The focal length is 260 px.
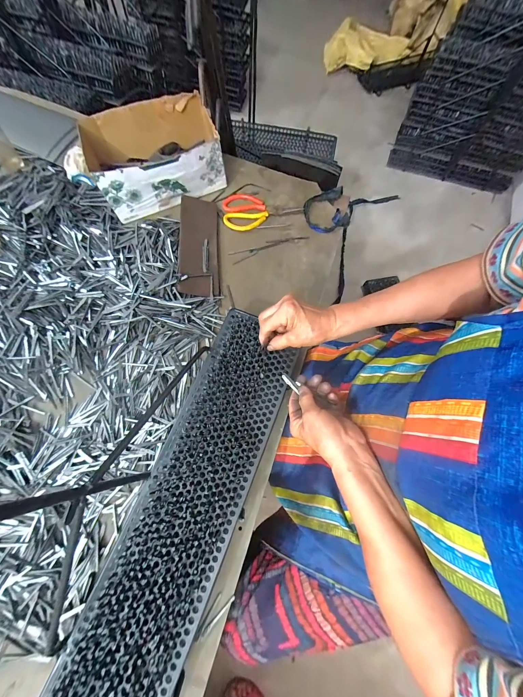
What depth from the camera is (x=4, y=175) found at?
2.143 feet

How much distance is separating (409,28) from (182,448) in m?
2.490

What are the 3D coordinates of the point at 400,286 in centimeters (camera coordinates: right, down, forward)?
(18.9, -8.3, 36.2)

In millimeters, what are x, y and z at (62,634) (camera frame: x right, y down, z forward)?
(-284, 408, 331)

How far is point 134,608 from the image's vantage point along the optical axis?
298 mm

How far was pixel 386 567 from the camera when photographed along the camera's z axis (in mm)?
247

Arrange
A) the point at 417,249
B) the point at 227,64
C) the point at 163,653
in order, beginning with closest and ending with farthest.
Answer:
the point at 163,653
the point at 417,249
the point at 227,64

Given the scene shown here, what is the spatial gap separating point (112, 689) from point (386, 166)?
1.914 meters

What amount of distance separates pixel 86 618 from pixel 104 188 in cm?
73.5

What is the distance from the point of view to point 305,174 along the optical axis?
684mm

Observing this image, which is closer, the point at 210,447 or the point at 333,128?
the point at 210,447

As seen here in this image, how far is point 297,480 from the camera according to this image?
478 millimetres

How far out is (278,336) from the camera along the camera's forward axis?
39.3 centimetres

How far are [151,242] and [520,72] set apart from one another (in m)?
1.442

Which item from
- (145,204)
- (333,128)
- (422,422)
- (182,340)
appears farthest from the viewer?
(333,128)

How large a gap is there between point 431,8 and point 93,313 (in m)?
2.311

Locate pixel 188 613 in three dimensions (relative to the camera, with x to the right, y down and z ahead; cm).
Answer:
(-9.4, 34.0, 30.3)

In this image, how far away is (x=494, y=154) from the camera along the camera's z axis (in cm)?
118.9

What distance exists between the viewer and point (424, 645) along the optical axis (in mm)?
215

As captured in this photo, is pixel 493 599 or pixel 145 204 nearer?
pixel 493 599

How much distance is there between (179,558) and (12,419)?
0.384 metres

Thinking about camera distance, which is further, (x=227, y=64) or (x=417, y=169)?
(x=227, y=64)

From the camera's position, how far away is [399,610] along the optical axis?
0.759 ft
